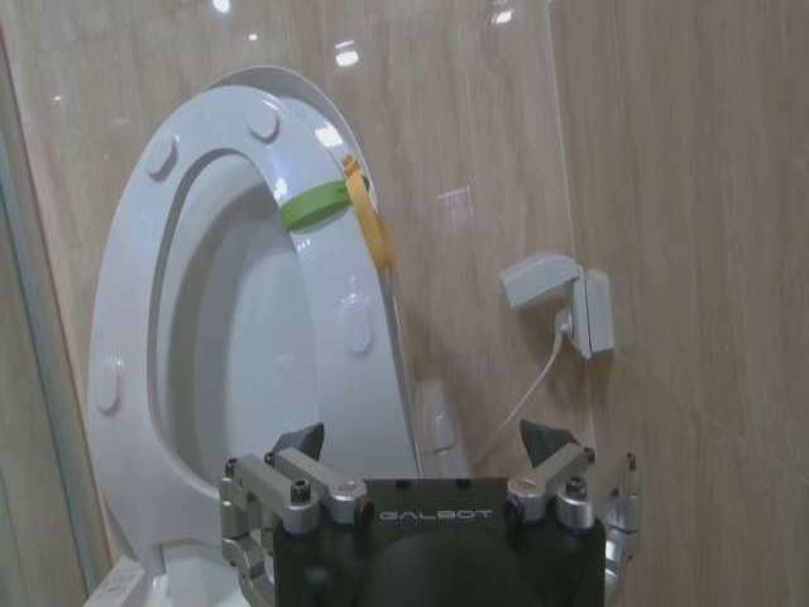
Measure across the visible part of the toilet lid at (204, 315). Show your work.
True size ≈ 34.5 cm
Edges: (91, 337), (380, 281)
Size in pixels = sqrt((380 - 91)^2 + (337 - 281)^2) = 294 px
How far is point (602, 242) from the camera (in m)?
0.659
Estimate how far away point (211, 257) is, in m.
0.542
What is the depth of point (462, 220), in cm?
81.1
